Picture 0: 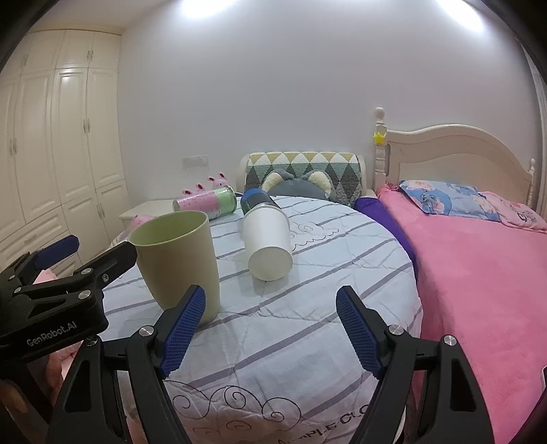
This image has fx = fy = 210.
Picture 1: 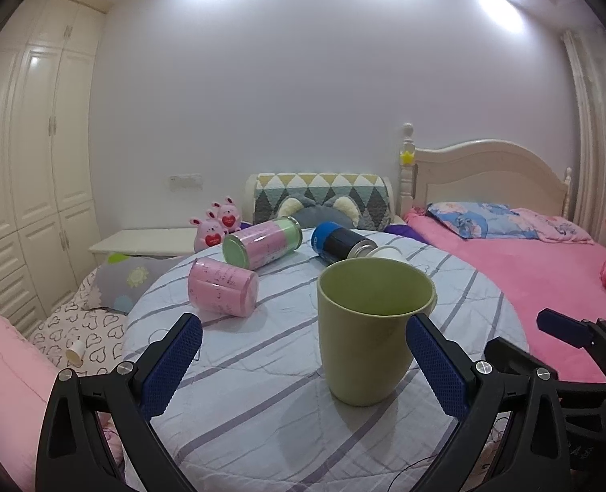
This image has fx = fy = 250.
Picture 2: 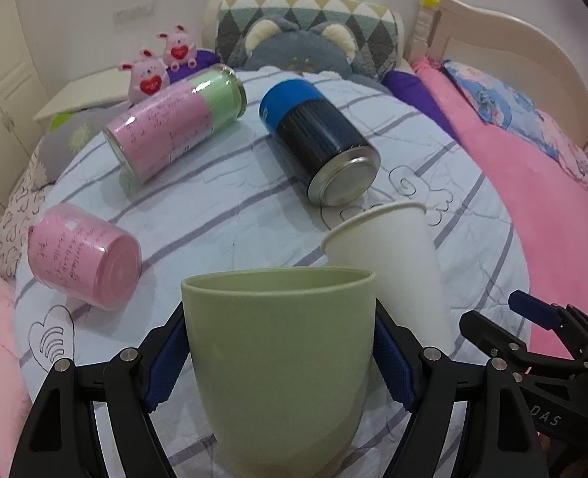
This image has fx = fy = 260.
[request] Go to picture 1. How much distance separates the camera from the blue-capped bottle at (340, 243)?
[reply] 14.3 inches
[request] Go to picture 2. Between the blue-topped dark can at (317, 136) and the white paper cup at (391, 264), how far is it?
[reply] 4.1 inches
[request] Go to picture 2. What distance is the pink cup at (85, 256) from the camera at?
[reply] 4.3 inches
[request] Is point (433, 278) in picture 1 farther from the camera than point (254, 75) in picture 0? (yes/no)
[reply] No
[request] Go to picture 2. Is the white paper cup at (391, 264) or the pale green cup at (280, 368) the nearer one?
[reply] The pale green cup
